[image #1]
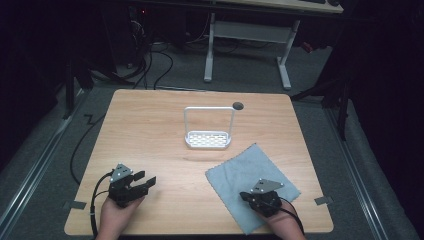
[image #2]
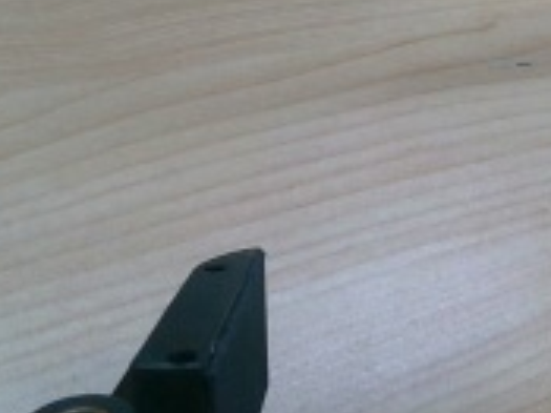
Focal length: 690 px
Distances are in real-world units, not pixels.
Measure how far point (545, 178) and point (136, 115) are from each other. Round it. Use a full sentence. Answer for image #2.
Measured in 3D, the distance from point (545, 178) to point (136, 115) is 11 centimeters.
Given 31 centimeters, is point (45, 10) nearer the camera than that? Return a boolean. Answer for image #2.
true
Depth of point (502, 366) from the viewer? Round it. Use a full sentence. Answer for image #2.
The camera's distance to point (502, 366) comes out to 14 centimeters.
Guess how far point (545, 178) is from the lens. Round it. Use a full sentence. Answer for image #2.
Along the camera's viewing axis, point (545, 178) is 19 centimeters out.
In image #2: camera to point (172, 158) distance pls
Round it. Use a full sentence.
Point (172, 158) is at a depth of 17 centimeters.
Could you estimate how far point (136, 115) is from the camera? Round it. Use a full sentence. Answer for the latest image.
Measured from the camera, point (136, 115) is 18 centimeters away.
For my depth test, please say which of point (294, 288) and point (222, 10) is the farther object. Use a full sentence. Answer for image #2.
As for point (294, 288) and point (222, 10), the farther away is point (222, 10).
